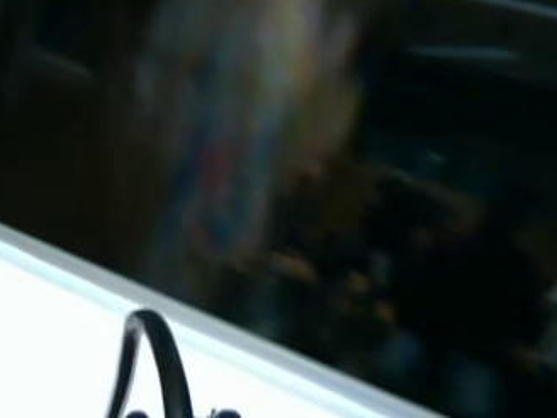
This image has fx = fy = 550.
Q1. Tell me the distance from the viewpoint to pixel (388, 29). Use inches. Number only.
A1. 25.0

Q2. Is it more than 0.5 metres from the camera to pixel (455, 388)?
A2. Yes.

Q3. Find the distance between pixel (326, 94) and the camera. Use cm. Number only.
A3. 63.8

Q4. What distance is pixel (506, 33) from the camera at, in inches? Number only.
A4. 25.1

